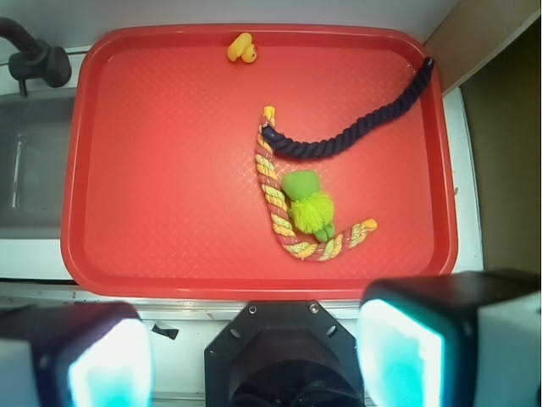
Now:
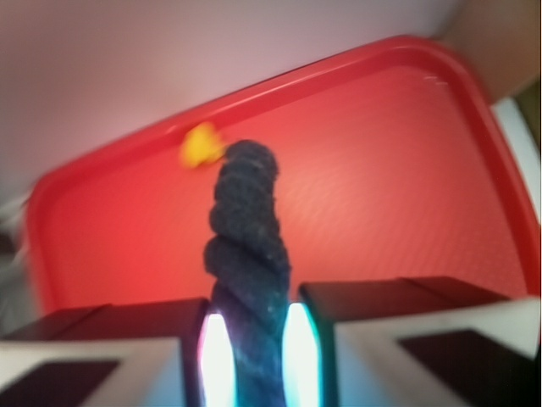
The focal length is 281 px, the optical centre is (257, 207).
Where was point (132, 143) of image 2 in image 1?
[189, 31]
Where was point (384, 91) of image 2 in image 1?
[374, 63]
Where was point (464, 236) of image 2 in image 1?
[397, 172]
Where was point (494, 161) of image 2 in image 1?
[432, 129]
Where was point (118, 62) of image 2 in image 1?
out of view
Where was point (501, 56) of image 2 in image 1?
[456, 58]
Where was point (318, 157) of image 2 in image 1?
[316, 87]
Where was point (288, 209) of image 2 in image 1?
[284, 113]
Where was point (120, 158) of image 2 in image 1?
[175, 39]
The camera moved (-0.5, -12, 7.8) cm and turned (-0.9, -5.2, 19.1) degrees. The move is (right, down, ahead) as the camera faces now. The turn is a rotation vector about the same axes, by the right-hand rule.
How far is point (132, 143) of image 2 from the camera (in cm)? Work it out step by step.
Match in image 1: (189, 31)
Lens distortion: too large to triangulate
Estimated depth ≈ 24.2 cm
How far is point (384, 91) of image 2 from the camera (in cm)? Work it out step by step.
Match in image 1: (374, 63)
Lens distortion: too large to triangulate
Estimated depth ≈ 23.2 cm
